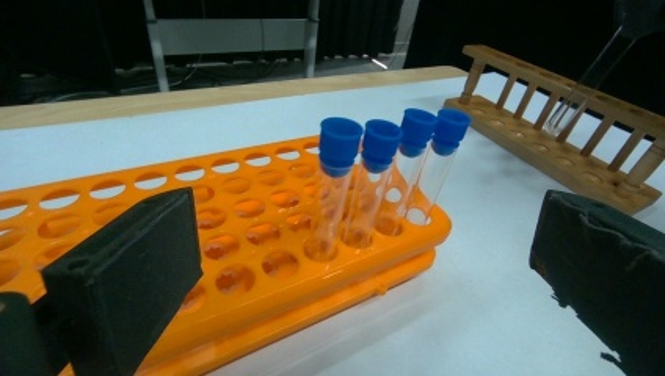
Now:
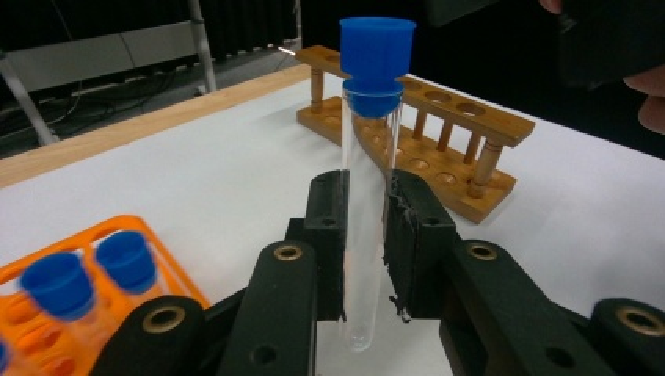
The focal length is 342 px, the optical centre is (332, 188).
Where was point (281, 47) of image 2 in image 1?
[375, 60]
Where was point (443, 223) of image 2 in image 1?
on the gripper
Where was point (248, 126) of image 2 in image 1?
[400, 103]
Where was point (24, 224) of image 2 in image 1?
[241, 132]
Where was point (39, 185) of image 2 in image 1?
[245, 108]
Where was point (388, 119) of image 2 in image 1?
moved
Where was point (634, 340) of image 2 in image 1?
on the gripper
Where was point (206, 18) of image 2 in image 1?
[320, 19]
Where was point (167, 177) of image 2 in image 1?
hidden
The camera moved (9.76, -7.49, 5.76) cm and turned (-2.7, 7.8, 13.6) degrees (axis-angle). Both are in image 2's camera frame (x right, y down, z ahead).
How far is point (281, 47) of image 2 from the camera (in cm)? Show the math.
Match in image 1: (375, 60)
Lens distortion: small
With the camera's turn undone = (375, 60) rotated by (2.7, -7.8, -13.6) degrees = (295, 41)
Disparity in x = 295 − 281 = 14 px
Pixels from centre = 295 − 332 = -37 px
Depth = (focal length × move right − pixels from centre × move ahead) ÷ disparity = (342 × 9.76 − (-37) × 5.76) ÷ 14 = (3337.92 − (-213.12)) ÷ 14 = 3551.04 ÷ 14 = 253.6 cm
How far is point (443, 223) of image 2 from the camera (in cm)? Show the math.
Match in image 1: it moves with the camera, so can't triangulate
Depth ≈ 7.4 cm
